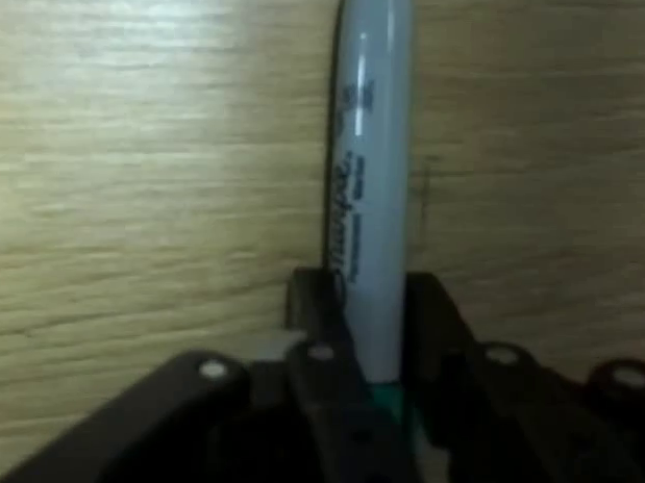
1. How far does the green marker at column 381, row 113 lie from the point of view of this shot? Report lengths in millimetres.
Approximately 165 millimetres.
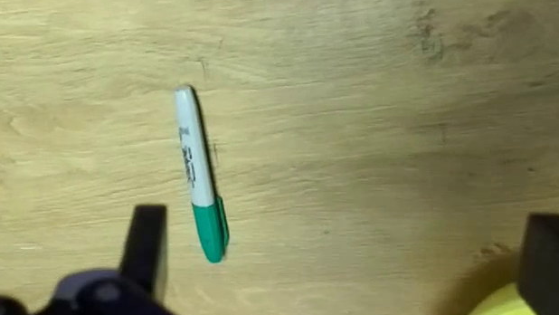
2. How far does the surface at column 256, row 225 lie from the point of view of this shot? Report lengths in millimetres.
Approximately 497 millimetres.
